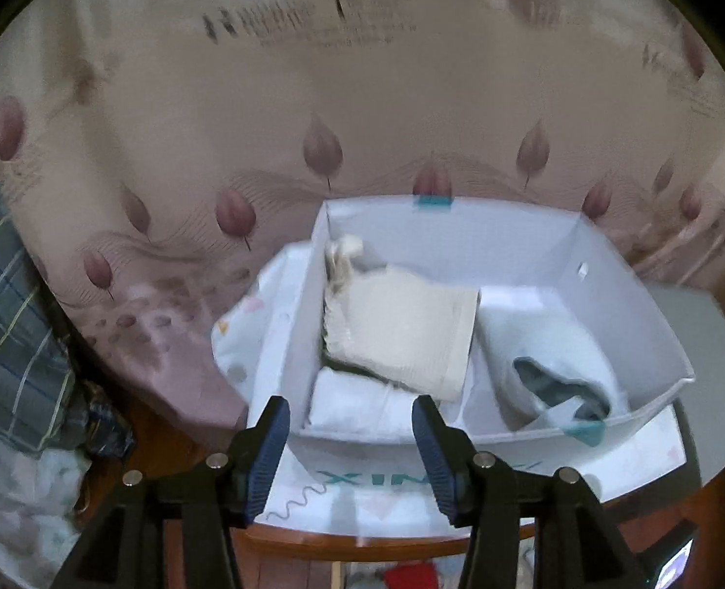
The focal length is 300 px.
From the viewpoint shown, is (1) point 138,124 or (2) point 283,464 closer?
(2) point 283,464

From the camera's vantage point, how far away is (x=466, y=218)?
0.954ft

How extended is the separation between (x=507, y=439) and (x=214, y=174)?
1.434ft

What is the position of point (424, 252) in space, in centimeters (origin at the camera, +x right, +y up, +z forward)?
(6.7, 4.6, 32.0)

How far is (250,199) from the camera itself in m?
0.408

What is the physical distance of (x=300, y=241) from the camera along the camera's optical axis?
468 mm

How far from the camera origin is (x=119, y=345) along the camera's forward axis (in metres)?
0.446

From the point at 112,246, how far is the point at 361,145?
1.396 ft

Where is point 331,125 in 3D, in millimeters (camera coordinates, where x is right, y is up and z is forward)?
(-37, 218, 340)

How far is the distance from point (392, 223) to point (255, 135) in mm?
223

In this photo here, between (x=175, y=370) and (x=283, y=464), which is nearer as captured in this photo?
(x=283, y=464)

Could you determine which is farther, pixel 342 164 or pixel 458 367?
pixel 342 164

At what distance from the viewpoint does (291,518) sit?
6.86 inches

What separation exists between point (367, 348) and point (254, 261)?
0.330 metres

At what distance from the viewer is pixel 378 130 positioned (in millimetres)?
345

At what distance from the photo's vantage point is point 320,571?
43.7 cm

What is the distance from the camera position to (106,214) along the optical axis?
33.0cm

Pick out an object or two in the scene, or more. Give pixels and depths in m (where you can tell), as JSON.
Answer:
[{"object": "pale blue garment", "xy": [545, 347], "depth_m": 0.192}, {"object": "leaf-patterned bedspread", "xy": [355, 97], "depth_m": 0.312}, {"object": "cream ribbed undergarment", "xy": [403, 327], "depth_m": 0.230}, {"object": "white shoe box", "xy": [643, 317]}, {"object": "plaid cloth", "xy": [3, 307]}]
